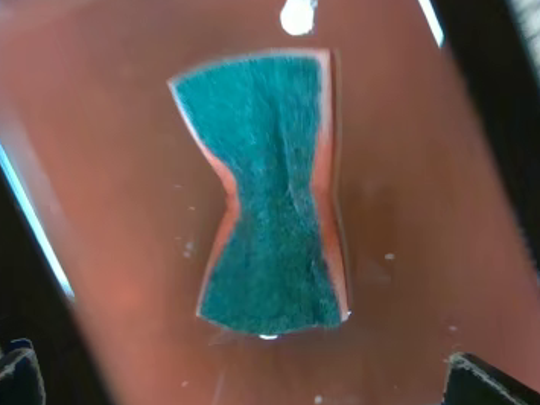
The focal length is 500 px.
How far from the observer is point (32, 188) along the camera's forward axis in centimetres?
19.1

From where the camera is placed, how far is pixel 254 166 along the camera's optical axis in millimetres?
155

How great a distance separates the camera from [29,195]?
0.19 metres

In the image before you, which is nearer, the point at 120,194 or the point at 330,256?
the point at 330,256

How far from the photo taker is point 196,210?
18.9 centimetres

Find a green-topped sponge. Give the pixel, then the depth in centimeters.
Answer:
(270, 200), 15.7 centimeters

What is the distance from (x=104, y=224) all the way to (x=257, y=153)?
0.08 metres

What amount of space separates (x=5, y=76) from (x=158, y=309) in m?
0.11

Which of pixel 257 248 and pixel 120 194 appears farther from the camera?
pixel 120 194

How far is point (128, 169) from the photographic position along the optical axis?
0.19 metres

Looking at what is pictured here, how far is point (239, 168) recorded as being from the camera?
0.16m

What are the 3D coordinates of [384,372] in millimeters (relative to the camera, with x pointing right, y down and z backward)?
(44, 65, -194)

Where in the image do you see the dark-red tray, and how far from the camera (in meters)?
[426, 230], 0.184 meters

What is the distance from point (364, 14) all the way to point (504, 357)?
13.6 cm

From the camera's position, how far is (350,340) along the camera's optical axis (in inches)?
7.58

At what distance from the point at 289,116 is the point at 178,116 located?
5.2 centimetres

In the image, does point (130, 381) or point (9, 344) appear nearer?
point (9, 344)

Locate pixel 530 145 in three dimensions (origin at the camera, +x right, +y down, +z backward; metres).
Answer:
(0.090, -0.020, -0.176)

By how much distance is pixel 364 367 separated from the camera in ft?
0.64
